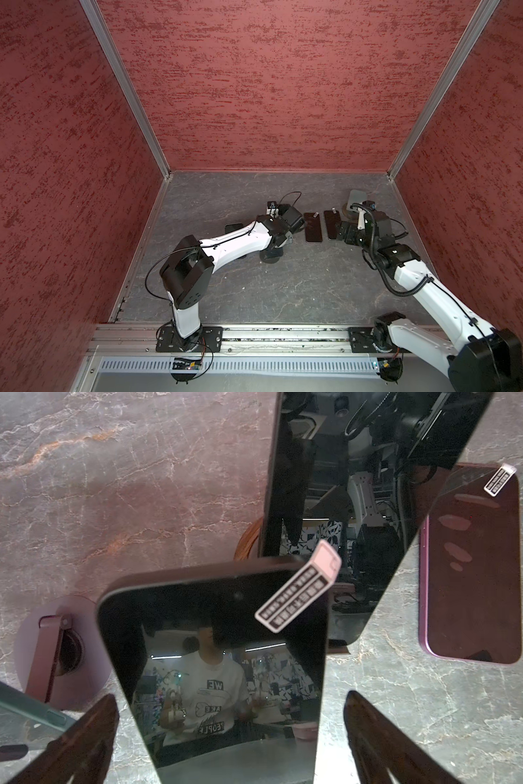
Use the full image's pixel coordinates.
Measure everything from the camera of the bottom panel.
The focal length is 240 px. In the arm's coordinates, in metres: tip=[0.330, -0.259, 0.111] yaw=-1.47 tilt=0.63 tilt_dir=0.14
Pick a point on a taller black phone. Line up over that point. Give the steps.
Taller black phone: at (354, 468)
Going straight down, the gripper lands at: (229, 708)
Error right in the image: about 0.049 m
Error up in the image: about 0.086 m
Image right, in the arm's axes = (cos(yaw), sin(yaw)) = (cos(-1.47), sin(-1.47)) = (0.101, -0.995)
Image up, in the arm's axes = (-sin(yaw), cos(yaw)) = (0.995, 0.101)
Move = error right * image right + error up * image up = 0.049 * (0.101, -0.995) + 0.086 * (0.995, 0.101) = (0.091, -0.040) m
Goal = tip + move = (0.330, -0.259) + (0.091, -0.040) = (0.421, -0.299) m
Distance to move = sqrt(0.091^2 + (-0.040)^2) = 0.099 m
Lined up already (within 0.02 m)? 0.099 >= 0.02, so no
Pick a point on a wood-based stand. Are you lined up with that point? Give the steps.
Wood-based stand: at (246, 539)
Going straight down, the gripper lands at: (229, 708)
Error right in the image: about 0.012 m
Error up in the image: about 0.091 m
Image right, in the arm's axes = (cos(yaw), sin(yaw)) = (cos(-1.47), sin(-1.47)) = (0.101, -0.995)
Image up, in the arm's axes = (-sin(yaw), cos(yaw)) = (0.995, 0.101)
Move = error right * image right + error up * image up = 0.012 * (0.101, -0.995) + 0.091 * (0.995, 0.101) = (0.092, -0.003) m
Goal = tip + move = (0.330, -0.259) + (0.092, -0.003) = (0.422, -0.262) m
Distance to move = sqrt(0.092^2 + (-0.003)^2) = 0.092 m
Lined up (within 0.02 m)? 0.092 >= 0.02, so no
